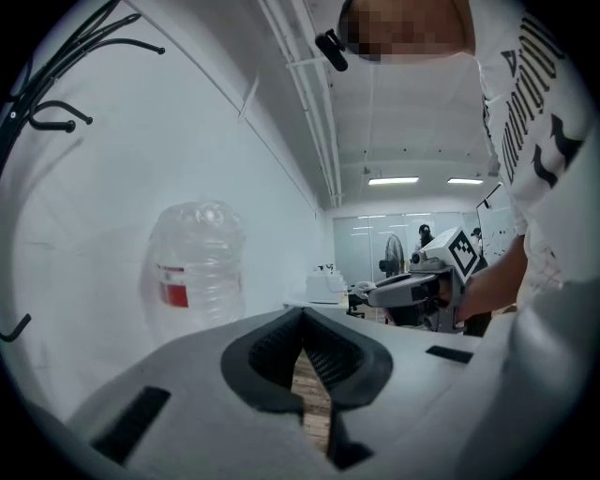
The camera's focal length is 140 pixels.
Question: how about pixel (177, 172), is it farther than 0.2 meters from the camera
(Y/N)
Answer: Y.

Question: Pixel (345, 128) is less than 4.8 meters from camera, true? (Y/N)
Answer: Y.

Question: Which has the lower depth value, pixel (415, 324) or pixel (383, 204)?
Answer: Pixel (415, 324).

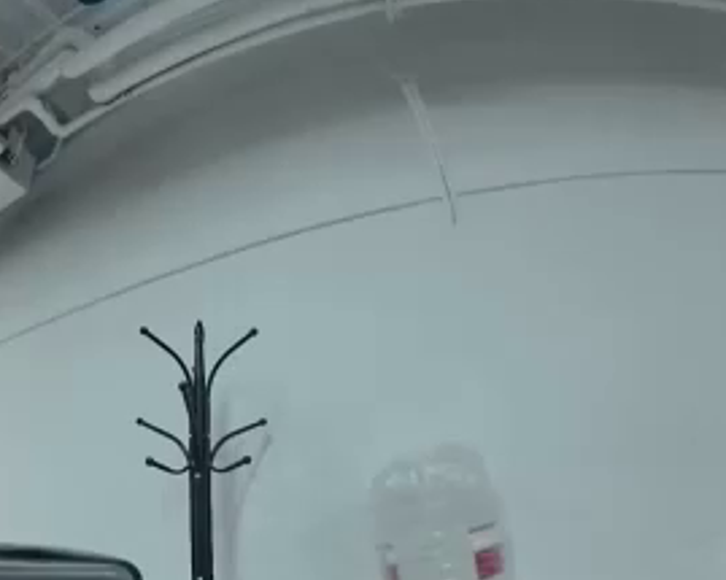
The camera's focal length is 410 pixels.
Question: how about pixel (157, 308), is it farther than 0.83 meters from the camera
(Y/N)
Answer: Y.

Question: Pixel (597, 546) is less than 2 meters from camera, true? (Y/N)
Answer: Y.

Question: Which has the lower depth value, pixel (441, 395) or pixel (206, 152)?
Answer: Pixel (441, 395).

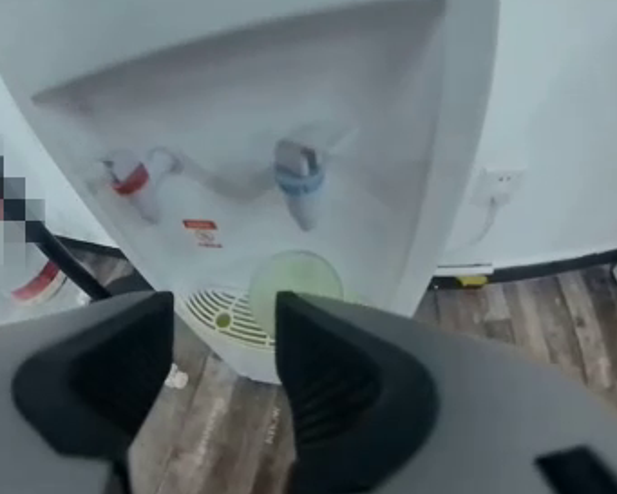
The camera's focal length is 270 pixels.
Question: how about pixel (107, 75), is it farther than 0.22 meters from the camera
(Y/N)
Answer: N.

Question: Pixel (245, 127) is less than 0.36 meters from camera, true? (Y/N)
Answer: Y.

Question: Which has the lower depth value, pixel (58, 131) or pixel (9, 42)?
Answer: Pixel (9, 42).

